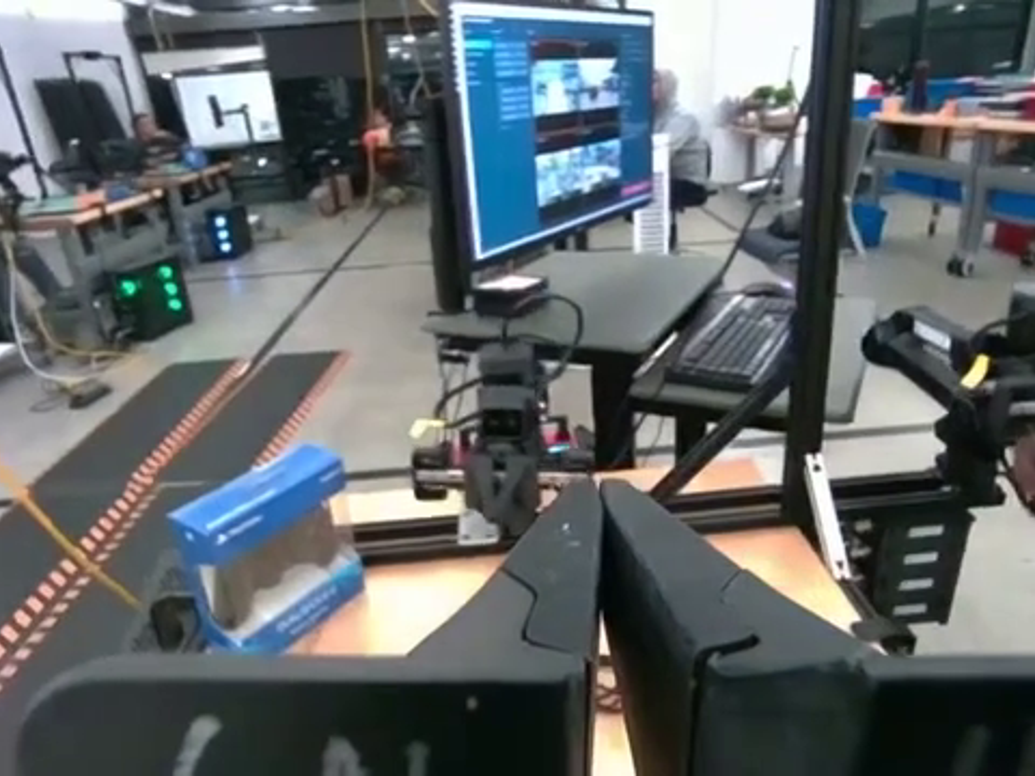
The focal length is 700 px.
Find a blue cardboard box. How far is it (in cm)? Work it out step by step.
Pixel: (268, 557)
Endpoints: (249, 473), (303, 635)
Span in pixels = sqrt((303 - 249)**2 + (635 - 473)**2) = 171 px
True span ~ 19.3 cm
Depth = focal length * true span / span in pixels = 700 * 19.3 / 171 = 79.0 cm
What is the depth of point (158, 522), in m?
2.461
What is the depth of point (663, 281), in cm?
148.9
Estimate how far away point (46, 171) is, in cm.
454.3
